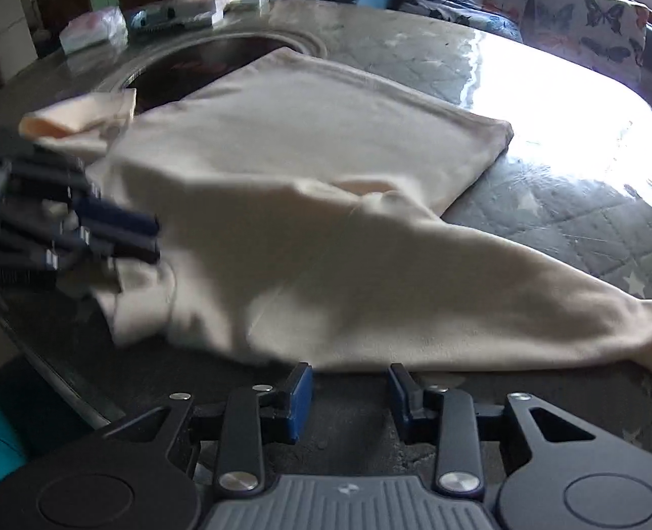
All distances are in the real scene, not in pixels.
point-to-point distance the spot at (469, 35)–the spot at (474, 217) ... 42.7 cm.
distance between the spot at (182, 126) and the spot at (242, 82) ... 9.4 cm.
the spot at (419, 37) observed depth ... 45.0 cm.
